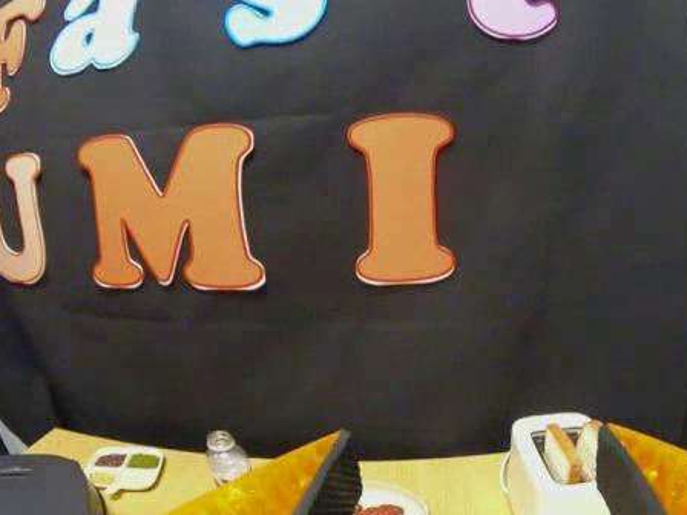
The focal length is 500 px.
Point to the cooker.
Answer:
[19, 505]

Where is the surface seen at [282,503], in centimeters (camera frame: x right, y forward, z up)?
(-1.9, 11.1, -7.1)

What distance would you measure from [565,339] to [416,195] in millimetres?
391

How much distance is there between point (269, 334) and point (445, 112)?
0.529 metres

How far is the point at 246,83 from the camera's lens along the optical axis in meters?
0.779

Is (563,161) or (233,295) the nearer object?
(563,161)

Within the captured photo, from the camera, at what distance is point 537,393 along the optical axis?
0.819 m

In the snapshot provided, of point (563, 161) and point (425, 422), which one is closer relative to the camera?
point (563, 161)

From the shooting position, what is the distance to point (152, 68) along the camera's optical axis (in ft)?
2.603

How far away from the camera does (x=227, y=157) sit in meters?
0.802

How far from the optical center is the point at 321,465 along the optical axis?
0.130 m

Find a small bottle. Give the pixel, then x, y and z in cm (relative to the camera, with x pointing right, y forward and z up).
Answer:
[226,454], at (-18.4, 64.3, -31.9)

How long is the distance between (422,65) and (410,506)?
2.640ft

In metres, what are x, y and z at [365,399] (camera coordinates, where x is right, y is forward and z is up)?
(0.031, 0.864, -0.294)

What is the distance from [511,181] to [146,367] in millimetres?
801

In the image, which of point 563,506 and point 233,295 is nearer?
point 563,506

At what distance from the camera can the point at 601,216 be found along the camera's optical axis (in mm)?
736

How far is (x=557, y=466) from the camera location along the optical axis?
490mm

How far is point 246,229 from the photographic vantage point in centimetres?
82.5
